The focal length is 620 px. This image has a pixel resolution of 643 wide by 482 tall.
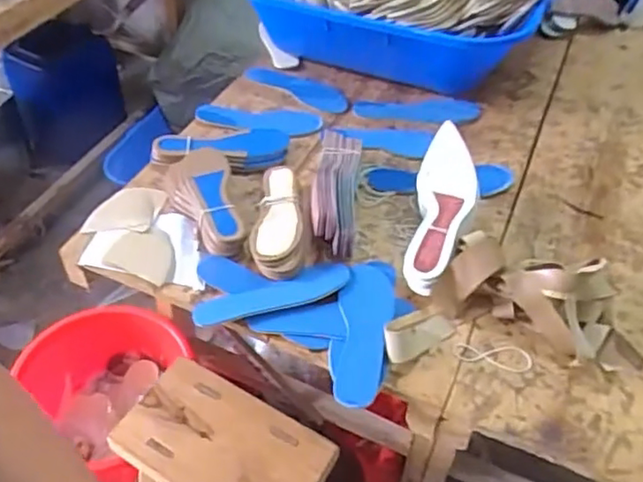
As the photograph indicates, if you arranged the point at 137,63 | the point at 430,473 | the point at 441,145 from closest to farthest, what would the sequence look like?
1. the point at 441,145
2. the point at 430,473
3. the point at 137,63

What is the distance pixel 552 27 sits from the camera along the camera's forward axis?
151.9cm

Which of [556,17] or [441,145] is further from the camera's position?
[556,17]

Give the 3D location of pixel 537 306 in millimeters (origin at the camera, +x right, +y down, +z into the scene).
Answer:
(288, 88, 855)

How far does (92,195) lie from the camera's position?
1976mm

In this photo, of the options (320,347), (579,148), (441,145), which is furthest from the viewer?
(579,148)

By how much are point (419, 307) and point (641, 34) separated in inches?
40.94

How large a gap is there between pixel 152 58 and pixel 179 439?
1.985 metres

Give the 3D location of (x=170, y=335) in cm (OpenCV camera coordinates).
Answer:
(-33.1, 20.5, 133.3)

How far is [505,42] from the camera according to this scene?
114.7 cm

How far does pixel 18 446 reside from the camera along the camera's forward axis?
13.23 inches

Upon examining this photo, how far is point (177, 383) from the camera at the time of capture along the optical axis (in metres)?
1.084

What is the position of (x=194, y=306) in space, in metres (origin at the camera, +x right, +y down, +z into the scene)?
(-0.179, 0.093, 0.864)

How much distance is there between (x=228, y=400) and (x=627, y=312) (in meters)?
0.630

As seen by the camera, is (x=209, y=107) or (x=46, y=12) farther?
(x=46, y=12)

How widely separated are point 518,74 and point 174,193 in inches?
31.94

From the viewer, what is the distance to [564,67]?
4.519 ft

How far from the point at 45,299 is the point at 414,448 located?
1.136 m

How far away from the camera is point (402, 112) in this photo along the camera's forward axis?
1286mm

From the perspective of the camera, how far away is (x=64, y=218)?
200.0cm

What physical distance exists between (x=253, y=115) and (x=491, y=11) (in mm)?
520

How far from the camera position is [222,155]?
106.3cm

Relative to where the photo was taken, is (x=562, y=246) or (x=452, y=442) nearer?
(x=562, y=246)
